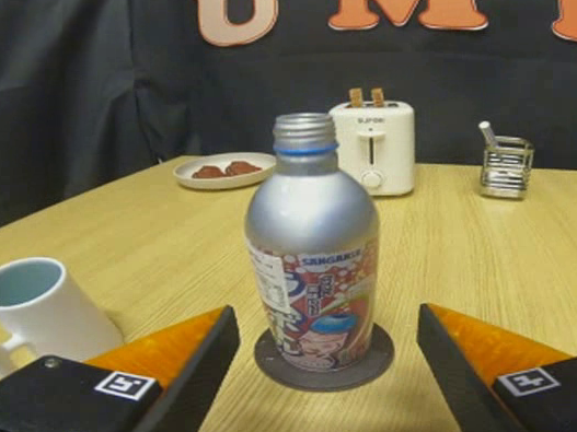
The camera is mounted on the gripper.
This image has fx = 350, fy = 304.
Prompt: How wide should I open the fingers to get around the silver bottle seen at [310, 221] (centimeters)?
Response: Approximately 6.5 centimeters.

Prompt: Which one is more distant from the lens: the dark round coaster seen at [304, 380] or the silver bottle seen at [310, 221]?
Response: The dark round coaster.

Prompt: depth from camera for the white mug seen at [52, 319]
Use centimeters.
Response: Approximately 15.5 centimeters.

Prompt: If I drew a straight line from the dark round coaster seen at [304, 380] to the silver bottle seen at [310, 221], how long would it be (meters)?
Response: Approximately 0.141 meters.

